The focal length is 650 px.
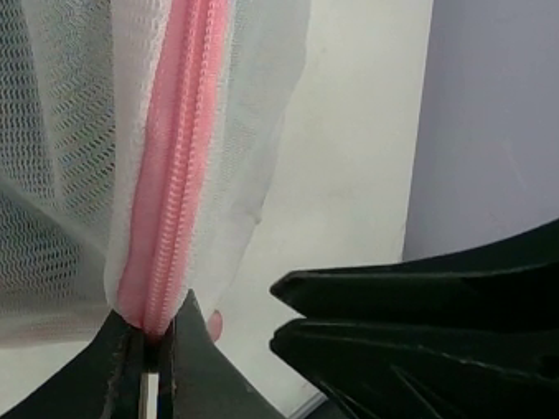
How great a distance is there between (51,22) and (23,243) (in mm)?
53

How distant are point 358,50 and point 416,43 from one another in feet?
0.485

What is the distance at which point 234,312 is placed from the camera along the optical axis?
434 mm

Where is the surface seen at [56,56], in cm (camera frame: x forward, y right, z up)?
(12.1, -4.4, 3.0)

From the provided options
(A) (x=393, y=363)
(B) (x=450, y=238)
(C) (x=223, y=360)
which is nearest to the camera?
(C) (x=223, y=360)

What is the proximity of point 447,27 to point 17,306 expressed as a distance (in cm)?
66.6

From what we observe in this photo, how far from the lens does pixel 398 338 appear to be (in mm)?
207

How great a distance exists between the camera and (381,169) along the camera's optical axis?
0.635 m

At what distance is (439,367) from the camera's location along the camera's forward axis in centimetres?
20.5

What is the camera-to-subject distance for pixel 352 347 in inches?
8.11

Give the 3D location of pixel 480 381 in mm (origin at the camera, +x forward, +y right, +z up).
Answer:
(204, 60, -52)

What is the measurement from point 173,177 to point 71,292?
0.178 feet

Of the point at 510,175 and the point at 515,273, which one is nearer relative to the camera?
the point at 515,273

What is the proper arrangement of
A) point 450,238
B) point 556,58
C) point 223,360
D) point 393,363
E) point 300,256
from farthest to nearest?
point 450,238 > point 556,58 > point 300,256 > point 393,363 > point 223,360

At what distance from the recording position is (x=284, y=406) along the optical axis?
0.534 meters

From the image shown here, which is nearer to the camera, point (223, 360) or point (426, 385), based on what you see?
point (223, 360)

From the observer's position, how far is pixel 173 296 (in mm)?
117

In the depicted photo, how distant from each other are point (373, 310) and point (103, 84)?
14.6 centimetres

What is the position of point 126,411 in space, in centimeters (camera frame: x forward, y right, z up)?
(8.1, -2.0, -2.6)

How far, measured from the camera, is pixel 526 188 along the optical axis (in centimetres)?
72.0

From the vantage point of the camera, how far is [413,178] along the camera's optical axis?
0.771 m

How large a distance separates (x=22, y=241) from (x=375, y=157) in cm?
50.0

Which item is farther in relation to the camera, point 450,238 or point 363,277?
point 450,238
